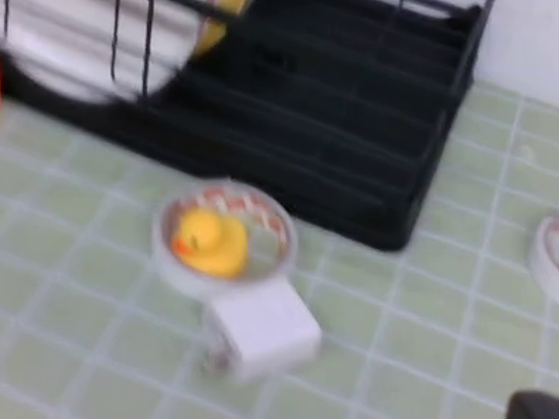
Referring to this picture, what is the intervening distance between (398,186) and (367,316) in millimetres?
98

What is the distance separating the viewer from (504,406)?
508 millimetres

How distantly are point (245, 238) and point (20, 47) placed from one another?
0.21 meters

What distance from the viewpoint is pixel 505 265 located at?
592 millimetres

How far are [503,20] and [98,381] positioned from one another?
0.47 m

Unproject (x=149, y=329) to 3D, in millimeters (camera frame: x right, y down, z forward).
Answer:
(-75, 69, 492)

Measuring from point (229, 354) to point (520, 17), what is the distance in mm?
414

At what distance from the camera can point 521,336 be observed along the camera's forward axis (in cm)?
54.9

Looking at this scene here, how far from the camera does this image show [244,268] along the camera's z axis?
0.54m

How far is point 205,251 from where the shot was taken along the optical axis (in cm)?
50.7

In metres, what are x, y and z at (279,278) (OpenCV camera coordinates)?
(0.000, 0.042, 0.522)

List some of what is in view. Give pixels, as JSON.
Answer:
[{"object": "rack", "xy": [370, 78]}]

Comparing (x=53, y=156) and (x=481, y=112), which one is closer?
(x=53, y=156)

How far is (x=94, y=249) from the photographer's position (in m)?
0.53

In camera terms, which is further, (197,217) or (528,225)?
(528,225)

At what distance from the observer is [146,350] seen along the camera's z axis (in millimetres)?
481

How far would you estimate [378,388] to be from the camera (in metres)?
0.50

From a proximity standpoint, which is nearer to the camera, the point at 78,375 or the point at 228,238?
the point at 78,375
